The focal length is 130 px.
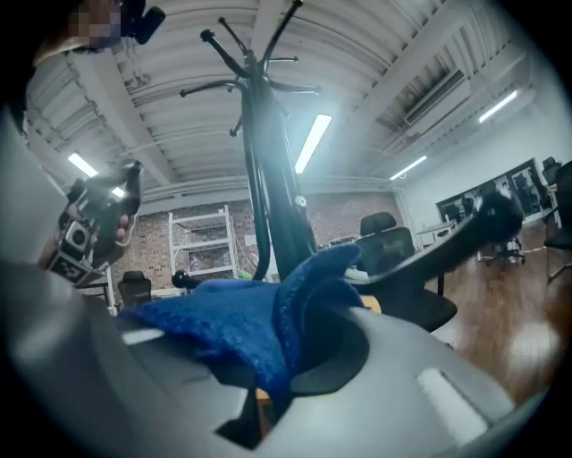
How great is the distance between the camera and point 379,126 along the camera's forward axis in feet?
6.652

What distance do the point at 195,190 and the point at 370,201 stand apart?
15.582ft

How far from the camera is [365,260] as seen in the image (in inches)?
42.19

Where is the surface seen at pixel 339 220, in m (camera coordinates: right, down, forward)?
(1.302, -0.134, 3.386)

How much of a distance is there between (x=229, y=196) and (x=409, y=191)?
17.803 feet

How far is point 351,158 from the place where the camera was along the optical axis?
3.042 meters

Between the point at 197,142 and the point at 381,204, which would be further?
the point at 381,204

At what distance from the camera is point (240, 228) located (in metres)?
2.704

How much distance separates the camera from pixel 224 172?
2.689m

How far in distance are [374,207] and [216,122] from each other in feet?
14.818

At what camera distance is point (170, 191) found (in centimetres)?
213.9

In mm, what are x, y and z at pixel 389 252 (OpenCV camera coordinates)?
(863, 233, 1000)

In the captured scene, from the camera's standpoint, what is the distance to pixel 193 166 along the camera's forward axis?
7.381ft

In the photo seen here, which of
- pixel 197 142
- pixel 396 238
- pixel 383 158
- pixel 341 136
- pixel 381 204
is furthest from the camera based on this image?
pixel 381 204

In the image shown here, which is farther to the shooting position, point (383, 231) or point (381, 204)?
point (381, 204)

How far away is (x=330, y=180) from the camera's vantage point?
316.6 centimetres

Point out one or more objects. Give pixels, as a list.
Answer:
- blue cloth (255,321)
- pole (267,191)

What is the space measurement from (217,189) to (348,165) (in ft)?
10.713
